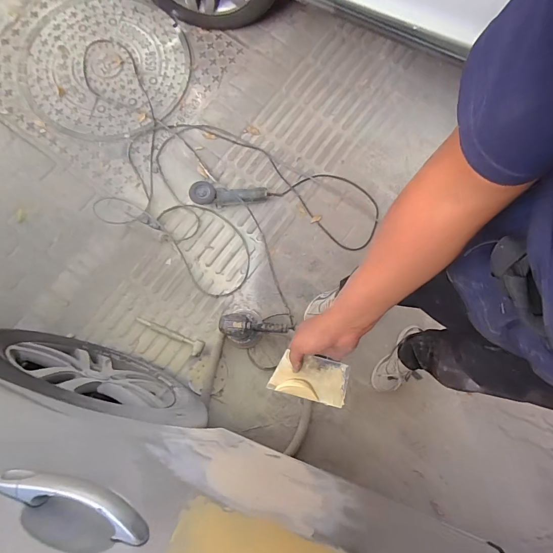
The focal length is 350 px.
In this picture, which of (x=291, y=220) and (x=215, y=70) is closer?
(x=291, y=220)

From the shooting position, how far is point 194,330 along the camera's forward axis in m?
1.324

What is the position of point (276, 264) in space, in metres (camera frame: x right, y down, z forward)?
(-0.001, -0.048, 1.378)

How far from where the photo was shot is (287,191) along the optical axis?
1.426 meters

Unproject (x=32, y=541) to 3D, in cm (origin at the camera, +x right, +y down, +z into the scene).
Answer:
(-24.4, 26.4, 35.4)

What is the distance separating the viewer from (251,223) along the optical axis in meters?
1.389

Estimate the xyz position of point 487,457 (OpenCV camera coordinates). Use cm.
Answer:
(76.3, 65.7, 128.4)

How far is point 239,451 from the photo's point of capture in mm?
764

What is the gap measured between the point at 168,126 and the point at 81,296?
0.773 metres

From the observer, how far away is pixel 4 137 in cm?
141.5

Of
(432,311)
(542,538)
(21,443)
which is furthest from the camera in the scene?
(542,538)

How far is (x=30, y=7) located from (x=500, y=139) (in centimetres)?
215.1

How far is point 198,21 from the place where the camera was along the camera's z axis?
1.566 metres

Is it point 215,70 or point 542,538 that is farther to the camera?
point 215,70

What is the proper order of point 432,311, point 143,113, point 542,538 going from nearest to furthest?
point 432,311 → point 542,538 → point 143,113

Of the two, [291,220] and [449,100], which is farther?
[449,100]

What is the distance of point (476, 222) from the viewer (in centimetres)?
39.1

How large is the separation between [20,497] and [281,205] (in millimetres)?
1193

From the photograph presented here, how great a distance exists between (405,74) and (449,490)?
5.473 ft

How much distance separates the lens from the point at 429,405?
1.338 meters

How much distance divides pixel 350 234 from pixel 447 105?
768 millimetres

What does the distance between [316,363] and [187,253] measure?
0.898 metres

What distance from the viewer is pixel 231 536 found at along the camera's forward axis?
448mm
